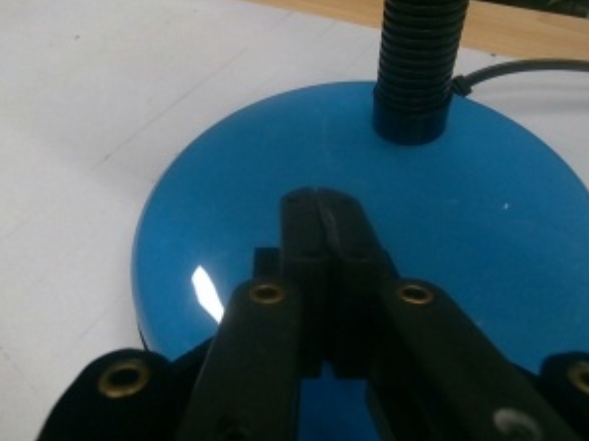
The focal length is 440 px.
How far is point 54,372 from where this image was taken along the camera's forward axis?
0.13 m

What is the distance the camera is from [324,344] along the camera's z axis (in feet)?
0.27

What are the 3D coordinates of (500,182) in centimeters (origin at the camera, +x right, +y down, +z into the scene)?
(6.0, -1.1, 12.9)

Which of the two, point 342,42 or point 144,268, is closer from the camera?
point 144,268

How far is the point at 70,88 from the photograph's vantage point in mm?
231

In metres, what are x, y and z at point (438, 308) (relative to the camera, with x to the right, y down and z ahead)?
(0.022, 0.014, 0.068)

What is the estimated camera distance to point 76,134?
203 mm

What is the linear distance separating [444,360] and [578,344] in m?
0.06

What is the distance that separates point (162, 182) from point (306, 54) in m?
0.13

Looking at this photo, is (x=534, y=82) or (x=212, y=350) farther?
(x=534, y=82)

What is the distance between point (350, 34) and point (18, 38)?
21.4 cm

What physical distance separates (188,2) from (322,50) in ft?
0.39

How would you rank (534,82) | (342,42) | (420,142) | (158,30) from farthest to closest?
1. (158,30)
2. (342,42)
3. (534,82)
4. (420,142)

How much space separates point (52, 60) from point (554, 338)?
282 millimetres

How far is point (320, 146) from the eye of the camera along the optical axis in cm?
14.4

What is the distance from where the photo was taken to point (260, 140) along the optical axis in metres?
0.15

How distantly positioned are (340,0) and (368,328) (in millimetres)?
292

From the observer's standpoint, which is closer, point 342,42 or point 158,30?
point 342,42

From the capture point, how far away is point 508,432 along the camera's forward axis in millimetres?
47

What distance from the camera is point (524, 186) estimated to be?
5.02 inches

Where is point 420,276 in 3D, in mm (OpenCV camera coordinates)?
(32, 14, 110)

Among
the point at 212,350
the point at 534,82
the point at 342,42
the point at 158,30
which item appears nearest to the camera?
the point at 212,350

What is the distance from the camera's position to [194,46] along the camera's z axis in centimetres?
25.1
